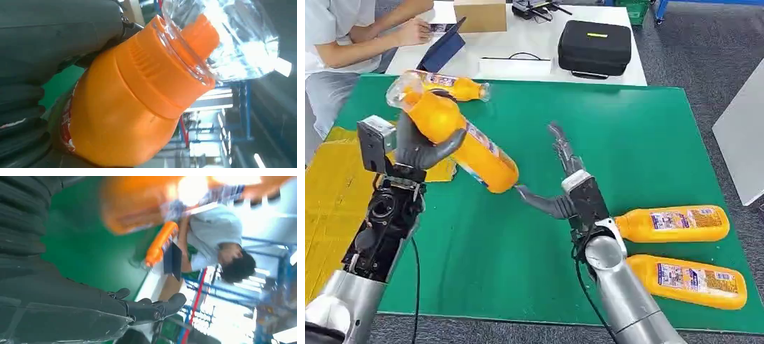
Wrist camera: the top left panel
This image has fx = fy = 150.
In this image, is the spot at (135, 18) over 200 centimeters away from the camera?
No.

